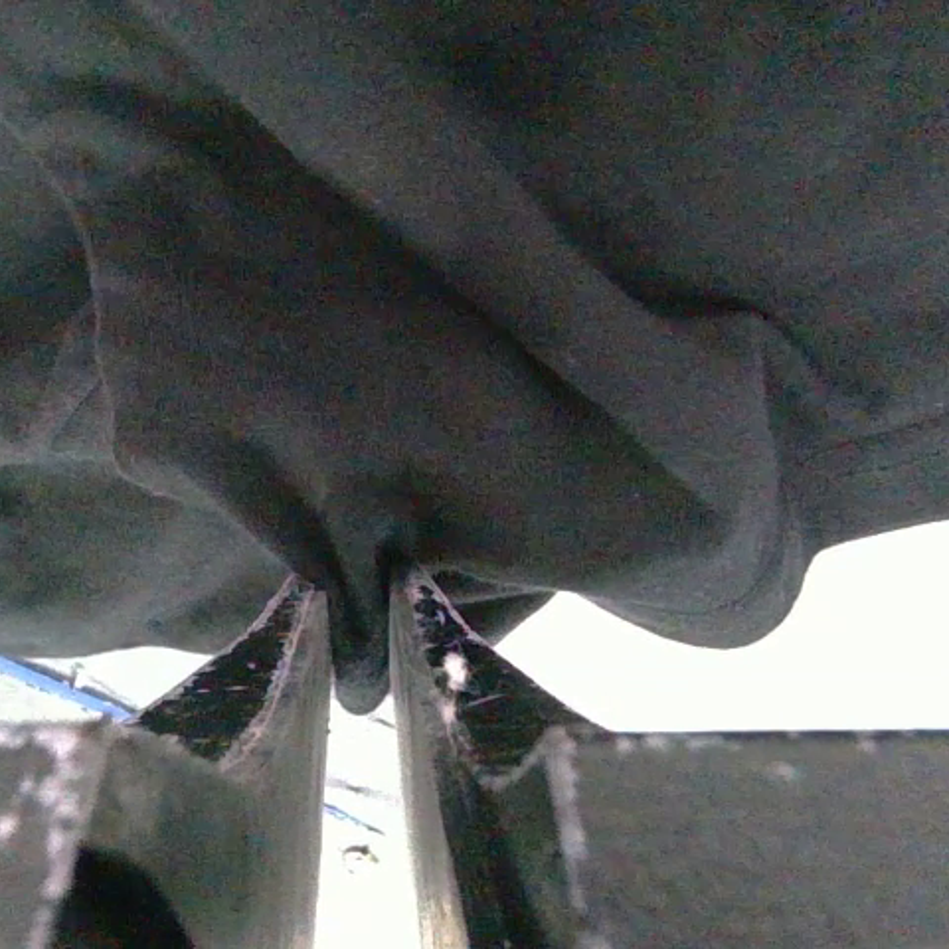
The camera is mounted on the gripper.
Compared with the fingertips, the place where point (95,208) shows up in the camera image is higher.
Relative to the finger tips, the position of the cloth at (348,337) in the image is higher.
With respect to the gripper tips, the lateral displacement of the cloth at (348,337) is 2 mm to the left.
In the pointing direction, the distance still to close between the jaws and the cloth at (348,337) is 33 mm.
